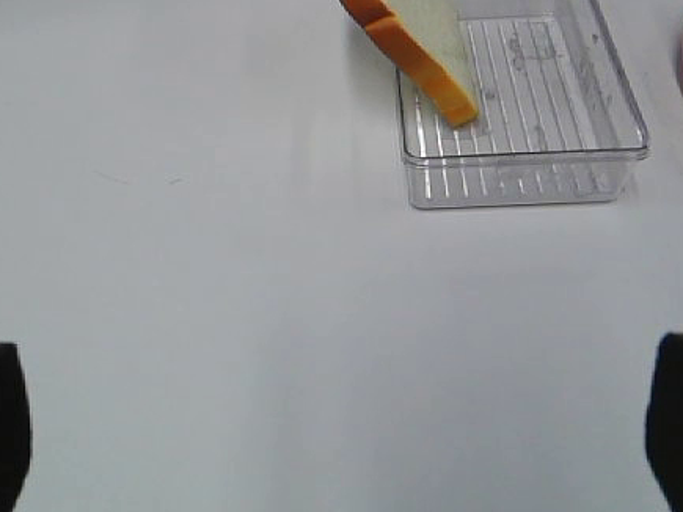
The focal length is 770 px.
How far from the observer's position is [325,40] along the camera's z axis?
1.794 feet

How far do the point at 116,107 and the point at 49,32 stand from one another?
10.4cm

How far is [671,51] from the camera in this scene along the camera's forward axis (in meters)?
0.528

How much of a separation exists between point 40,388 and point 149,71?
23.8 cm

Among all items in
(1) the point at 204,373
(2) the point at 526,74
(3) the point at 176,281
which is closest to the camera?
(1) the point at 204,373

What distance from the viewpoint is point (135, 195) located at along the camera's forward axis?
46.8cm

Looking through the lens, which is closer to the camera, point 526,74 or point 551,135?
point 551,135

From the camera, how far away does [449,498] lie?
0.357 meters

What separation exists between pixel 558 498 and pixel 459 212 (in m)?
0.165

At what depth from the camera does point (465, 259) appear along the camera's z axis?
1.420 ft

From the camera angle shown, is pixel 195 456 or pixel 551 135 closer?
pixel 195 456

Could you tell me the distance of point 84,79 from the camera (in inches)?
20.88

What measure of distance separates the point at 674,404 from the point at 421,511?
25.4 centimetres

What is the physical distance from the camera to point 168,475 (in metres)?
0.368

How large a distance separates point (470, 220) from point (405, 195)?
0.137 ft

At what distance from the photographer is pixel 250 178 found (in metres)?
0.472

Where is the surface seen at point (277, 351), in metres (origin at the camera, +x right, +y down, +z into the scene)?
(-0.033, 0.048, 0.403)

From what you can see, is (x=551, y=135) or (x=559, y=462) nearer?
(x=559, y=462)

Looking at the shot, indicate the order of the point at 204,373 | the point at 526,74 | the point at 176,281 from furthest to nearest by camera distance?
the point at 526,74
the point at 176,281
the point at 204,373

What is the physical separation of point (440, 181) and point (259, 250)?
110 mm

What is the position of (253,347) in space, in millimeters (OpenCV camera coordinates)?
(-45, 47, 404)

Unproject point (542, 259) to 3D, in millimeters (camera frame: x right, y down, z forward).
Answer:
(111, 2, 431)

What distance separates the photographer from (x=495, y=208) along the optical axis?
45.3cm
